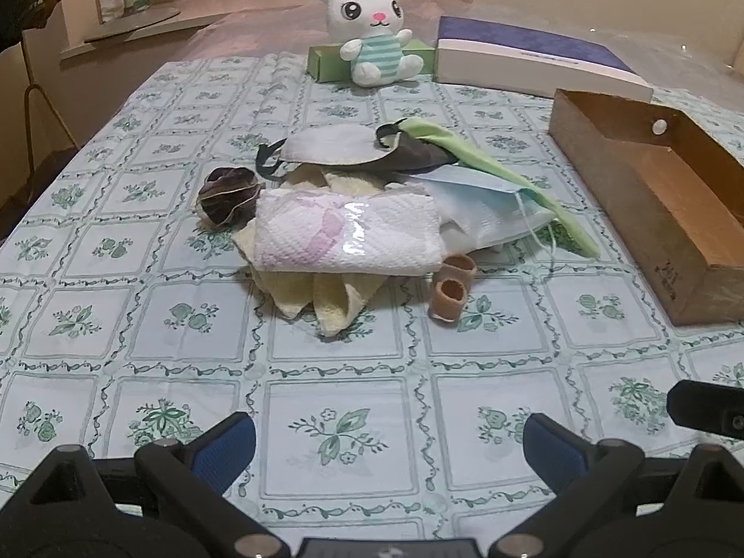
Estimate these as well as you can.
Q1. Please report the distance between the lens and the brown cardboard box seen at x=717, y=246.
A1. 38.4 cm

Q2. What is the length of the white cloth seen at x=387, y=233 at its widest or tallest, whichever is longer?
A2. 11.7 cm

